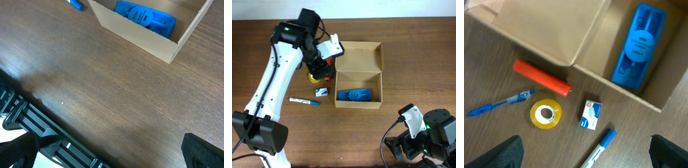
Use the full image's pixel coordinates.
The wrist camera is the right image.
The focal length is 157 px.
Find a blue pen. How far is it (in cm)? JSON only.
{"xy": [501, 102], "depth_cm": 29.9}
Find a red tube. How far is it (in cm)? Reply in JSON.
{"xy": [542, 77], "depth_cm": 26.4}
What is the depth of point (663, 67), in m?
0.26
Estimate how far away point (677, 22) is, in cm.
28.8
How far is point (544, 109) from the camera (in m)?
0.31
